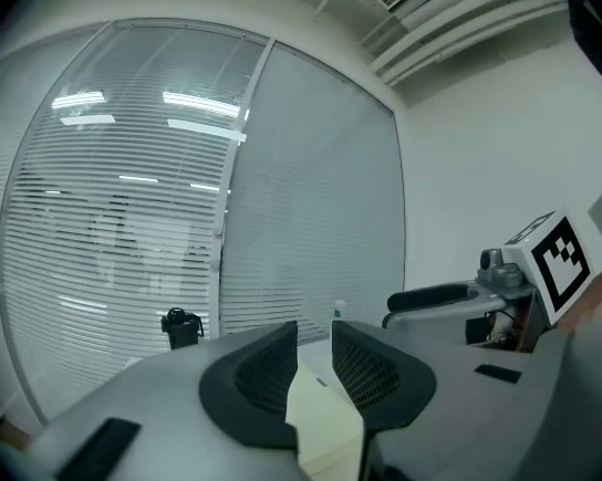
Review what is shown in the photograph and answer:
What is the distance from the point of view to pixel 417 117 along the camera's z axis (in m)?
1.084

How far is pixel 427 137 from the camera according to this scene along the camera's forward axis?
101.7 centimetres

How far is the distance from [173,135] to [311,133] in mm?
596

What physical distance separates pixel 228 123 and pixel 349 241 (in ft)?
2.477

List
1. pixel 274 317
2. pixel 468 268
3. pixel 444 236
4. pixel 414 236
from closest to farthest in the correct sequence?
pixel 274 317
pixel 468 268
pixel 444 236
pixel 414 236

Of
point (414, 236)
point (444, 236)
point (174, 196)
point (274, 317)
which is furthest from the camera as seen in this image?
point (414, 236)

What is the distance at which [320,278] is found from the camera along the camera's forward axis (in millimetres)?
725

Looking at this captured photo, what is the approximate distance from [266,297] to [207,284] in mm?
215

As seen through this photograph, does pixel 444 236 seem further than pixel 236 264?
Yes

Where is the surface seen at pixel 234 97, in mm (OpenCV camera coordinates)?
(-299, -613, 573)

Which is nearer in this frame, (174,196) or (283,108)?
(174,196)

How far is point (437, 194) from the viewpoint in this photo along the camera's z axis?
0.950 meters

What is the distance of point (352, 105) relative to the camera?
899 millimetres

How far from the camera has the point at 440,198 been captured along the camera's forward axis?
0.929 meters

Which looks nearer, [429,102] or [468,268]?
[468,268]

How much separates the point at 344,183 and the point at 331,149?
0.186m

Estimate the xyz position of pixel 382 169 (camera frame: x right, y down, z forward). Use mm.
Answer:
(536, -477, 990)

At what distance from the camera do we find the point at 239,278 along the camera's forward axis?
1.875 feet

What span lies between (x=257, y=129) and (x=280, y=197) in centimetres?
30.8

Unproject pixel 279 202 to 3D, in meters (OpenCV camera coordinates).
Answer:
(-0.086, -0.149, 0.654)

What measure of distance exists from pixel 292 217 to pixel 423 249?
0.955 metres

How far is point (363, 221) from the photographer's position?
0.869 metres

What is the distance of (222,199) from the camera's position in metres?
0.555
